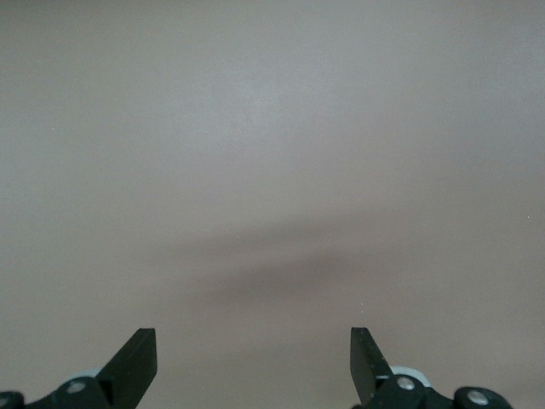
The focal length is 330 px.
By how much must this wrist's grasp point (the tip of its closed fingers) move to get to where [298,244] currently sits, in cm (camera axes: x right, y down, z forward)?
(5.2, 0.3, 42.5)

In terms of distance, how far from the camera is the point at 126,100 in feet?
1.77

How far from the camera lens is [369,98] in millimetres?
552

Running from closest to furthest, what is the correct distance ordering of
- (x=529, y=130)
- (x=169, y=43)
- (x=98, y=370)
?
(x=169, y=43) → (x=529, y=130) → (x=98, y=370)

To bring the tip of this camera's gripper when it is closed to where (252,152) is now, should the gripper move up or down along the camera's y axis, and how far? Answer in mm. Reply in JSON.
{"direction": "up", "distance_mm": 156}

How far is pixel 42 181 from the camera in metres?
0.56

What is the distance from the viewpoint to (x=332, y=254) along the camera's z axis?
0.59 metres

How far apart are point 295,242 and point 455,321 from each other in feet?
1.13

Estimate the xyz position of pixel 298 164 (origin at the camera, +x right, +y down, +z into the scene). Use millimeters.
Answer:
(40, -76, 566)

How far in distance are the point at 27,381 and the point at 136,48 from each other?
2.078 feet

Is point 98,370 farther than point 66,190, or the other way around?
point 98,370

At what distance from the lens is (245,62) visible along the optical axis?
1.762 ft

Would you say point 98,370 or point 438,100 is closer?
point 438,100

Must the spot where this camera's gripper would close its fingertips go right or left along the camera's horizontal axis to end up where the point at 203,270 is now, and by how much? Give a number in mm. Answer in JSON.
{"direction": "left", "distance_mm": 117}

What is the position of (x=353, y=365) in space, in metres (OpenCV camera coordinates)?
(0.036, 0.071, 0.149)

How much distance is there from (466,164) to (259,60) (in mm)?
398

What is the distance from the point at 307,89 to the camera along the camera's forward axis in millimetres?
547

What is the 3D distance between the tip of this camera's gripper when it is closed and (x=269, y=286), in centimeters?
44.3

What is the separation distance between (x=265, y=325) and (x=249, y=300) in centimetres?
5.8

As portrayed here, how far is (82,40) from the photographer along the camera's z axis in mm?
523

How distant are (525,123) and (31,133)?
84.1cm

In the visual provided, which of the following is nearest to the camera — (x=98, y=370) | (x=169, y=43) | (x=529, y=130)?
(x=169, y=43)

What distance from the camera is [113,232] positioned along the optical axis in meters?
0.57

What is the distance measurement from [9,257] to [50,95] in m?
0.29

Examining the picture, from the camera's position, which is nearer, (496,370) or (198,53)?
(198,53)

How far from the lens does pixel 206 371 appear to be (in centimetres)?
62.4

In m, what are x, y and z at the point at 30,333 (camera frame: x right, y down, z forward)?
(-0.448, 0.230, 0.599)
